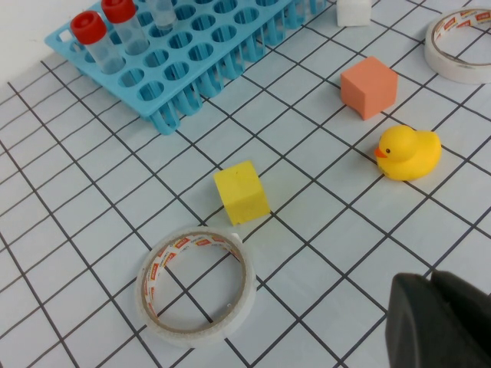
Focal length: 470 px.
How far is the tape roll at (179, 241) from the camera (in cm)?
35.0
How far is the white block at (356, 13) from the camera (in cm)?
51.3
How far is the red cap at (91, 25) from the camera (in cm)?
44.0
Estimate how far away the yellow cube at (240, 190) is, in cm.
39.3
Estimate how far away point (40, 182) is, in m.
0.468
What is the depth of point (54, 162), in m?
0.482
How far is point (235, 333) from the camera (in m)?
0.339
